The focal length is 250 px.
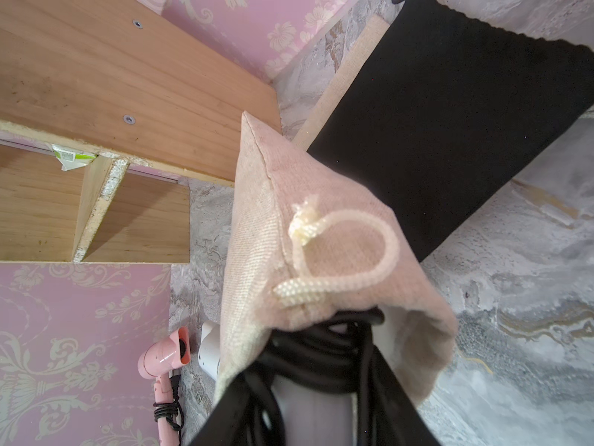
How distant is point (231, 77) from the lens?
37.8 centimetres

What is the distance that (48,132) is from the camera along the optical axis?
0.682 ft

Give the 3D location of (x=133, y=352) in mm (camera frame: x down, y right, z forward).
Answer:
(315, -425, 682)

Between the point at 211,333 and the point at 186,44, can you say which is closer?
the point at 186,44

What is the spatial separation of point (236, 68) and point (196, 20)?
81 mm

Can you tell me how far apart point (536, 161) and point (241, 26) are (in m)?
0.417

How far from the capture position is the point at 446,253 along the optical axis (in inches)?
8.59

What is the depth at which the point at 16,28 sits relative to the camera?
0.215m

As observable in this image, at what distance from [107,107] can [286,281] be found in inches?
10.54

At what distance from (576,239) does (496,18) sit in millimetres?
184

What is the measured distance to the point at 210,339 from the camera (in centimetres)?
39.8

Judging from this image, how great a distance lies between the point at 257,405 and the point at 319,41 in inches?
17.17

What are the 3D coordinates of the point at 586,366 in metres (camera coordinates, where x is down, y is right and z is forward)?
(0.086, 0.186, 0.152)

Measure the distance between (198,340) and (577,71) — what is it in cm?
65.3

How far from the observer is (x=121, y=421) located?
633 millimetres

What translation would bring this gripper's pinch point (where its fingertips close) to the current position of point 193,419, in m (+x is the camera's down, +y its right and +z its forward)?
(0.327, -0.217, 0.436)

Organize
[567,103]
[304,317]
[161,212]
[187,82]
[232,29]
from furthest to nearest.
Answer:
[161,212]
[232,29]
[187,82]
[567,103]
[304,317]

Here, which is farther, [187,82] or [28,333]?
[28,333]

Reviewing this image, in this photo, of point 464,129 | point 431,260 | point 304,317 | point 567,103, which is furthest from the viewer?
point 431,260

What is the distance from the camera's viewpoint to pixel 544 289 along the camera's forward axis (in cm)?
16.9

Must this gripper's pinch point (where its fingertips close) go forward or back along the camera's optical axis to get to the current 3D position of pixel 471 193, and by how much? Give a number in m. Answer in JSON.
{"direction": "forward", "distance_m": 0.089}

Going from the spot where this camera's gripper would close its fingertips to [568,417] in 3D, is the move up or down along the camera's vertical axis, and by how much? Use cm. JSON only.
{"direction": "down", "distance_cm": 6.9}

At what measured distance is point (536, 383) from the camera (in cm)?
16.8

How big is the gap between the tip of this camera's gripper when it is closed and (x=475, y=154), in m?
0.190

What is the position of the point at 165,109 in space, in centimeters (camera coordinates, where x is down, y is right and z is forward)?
(-11.9, -14.6, 28.5)

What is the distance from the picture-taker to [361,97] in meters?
0.282

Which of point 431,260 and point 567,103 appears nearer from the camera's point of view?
point 567,103
